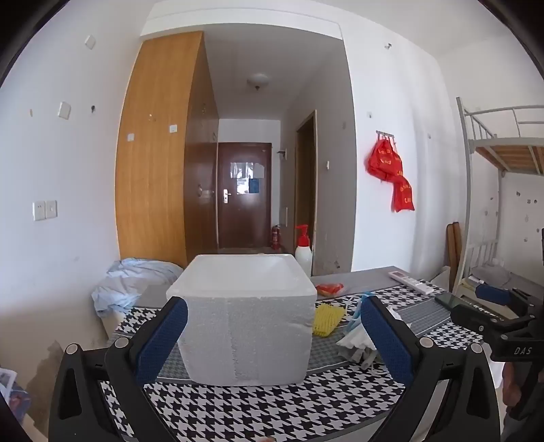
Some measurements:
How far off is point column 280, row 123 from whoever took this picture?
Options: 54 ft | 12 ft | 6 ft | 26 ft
12 ft
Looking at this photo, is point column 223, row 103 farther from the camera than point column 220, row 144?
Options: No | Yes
No
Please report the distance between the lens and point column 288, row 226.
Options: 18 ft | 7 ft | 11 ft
11 ft
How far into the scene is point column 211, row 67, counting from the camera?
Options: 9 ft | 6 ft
6 ft
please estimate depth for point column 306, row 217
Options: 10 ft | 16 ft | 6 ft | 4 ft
10 ft
